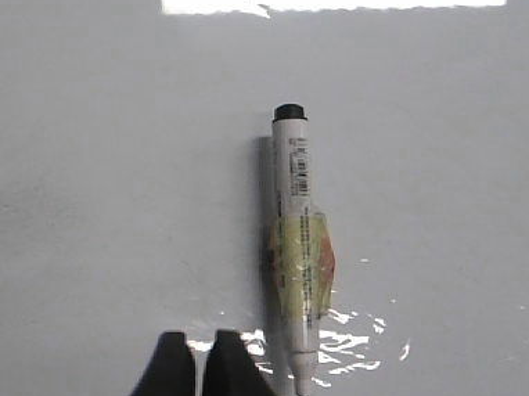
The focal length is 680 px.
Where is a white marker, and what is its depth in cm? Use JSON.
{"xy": [299, 236], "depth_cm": 28.6}
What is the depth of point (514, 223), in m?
0.327
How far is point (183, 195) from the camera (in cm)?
30.8
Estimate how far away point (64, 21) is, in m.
0.311
